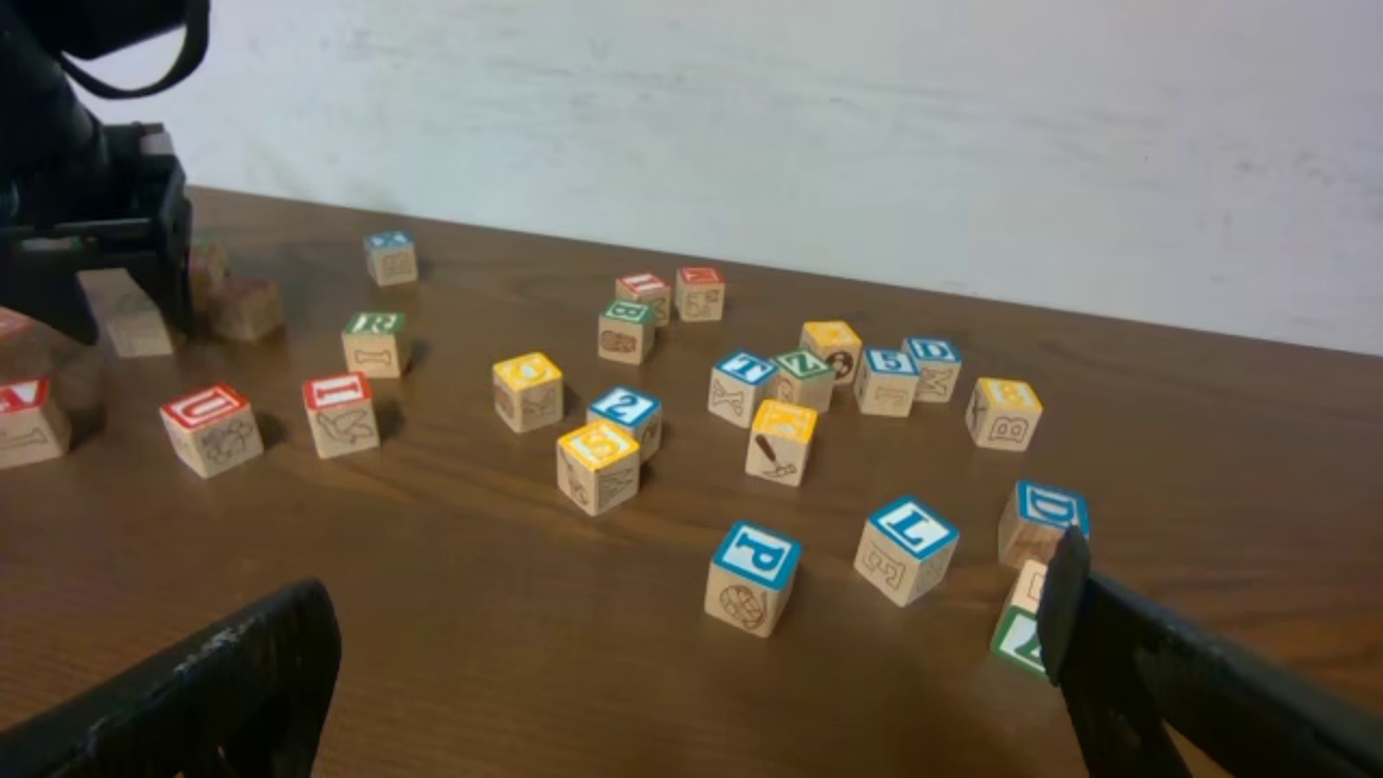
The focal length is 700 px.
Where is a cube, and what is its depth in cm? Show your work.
Location: (750, 575)
Opposite edges: (730, 624), (770, 533)
Size in the image = √((770 − 730)² + (624 − 533)²) = 99 px
Real size ≈ 4.1 cm
Depth = focal length × real size / size in the image = 700 × 4.1 / 99 = 29.0 cm
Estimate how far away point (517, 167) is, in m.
0.612
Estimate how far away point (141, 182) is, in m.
0.370
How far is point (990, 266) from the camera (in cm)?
58.6
